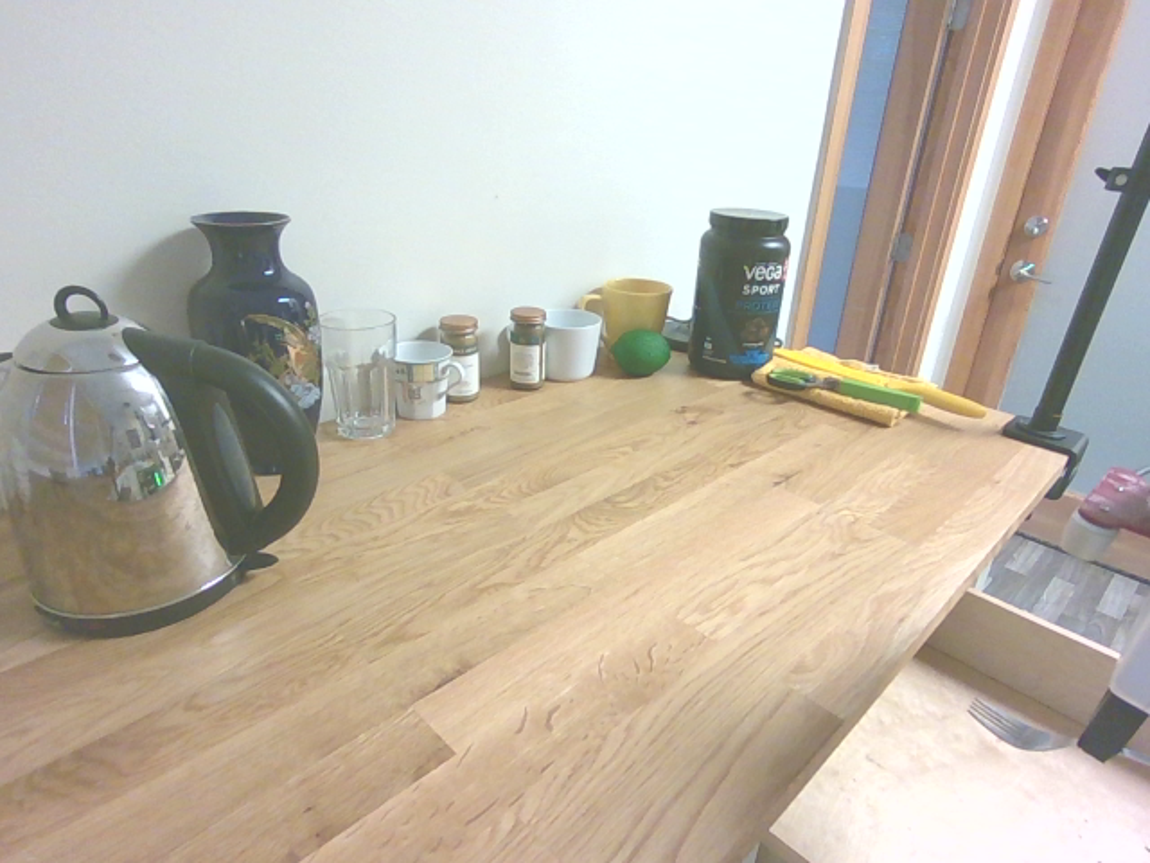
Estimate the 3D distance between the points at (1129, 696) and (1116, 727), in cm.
11.4
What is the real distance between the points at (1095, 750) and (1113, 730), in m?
0.024
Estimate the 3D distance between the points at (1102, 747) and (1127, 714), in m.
0.035
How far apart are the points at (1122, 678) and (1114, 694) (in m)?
0.013
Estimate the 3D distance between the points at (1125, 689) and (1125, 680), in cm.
0.5
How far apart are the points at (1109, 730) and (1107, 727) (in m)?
0.003
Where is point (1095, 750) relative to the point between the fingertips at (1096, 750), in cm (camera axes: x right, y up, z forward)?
-0.6, 0.3, -0.6
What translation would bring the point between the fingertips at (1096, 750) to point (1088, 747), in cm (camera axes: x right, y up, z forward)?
-0.9, 0.4, -0.3
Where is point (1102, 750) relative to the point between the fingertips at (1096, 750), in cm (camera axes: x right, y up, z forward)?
-0.4, 0.4, -1.0
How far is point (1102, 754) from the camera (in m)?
0.467
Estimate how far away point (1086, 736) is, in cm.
47.1
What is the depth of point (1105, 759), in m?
0.467
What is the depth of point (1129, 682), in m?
0.368
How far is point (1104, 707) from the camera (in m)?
0.455
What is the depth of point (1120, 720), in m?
0.450
